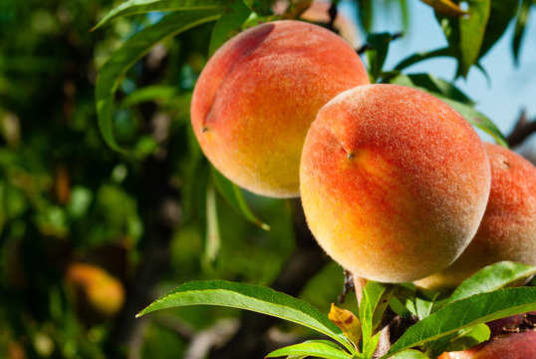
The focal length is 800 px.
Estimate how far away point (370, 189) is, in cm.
30.2
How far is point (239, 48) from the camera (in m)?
0.367
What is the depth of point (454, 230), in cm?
30.2
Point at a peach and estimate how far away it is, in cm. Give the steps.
Pixel: (394, 182)
Endpoints: (356, 89), (427, 274)
Apparent size = sqrt((427 - 356)^2 + (274 - 89)^2) = 198 px
Actual size ≈ 7.6 cm
Distance = focal length * actual size / apparent size = 800 * 7.6 / 198 = 30.7 cm
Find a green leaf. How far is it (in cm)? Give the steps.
Pixel: (250, 302)
Endpoints: (152, 302), (350, 342)
Apparent size = sqrt((350 - 152)^2 + (342 - 302)^2) = 202 px
Actual size ≈ 7.3 cm
Distance = focal length * actual size / apparent size = 800 * 7.3 / 202 = 28.9 cm
